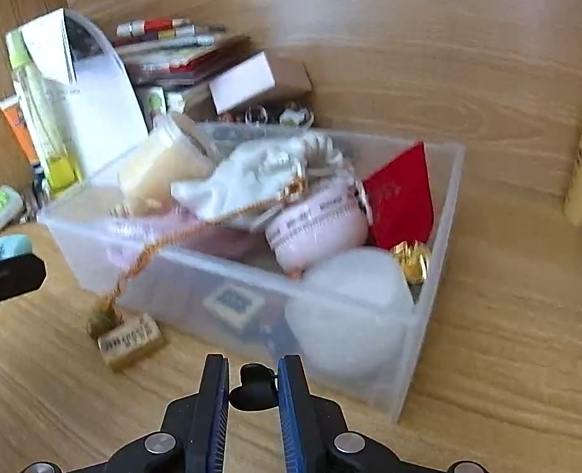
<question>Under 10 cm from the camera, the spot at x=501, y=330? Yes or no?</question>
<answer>No.</answer>
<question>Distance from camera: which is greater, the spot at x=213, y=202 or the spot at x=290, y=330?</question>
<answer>The spot at x=213, y=202.</answer>
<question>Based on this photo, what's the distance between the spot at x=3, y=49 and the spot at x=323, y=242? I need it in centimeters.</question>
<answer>49 cm.</answer>
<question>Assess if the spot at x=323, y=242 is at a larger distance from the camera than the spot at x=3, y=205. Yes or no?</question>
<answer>No.</answer>
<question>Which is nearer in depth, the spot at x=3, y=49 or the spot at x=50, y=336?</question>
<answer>The spot at x=50, y=336.</answer>
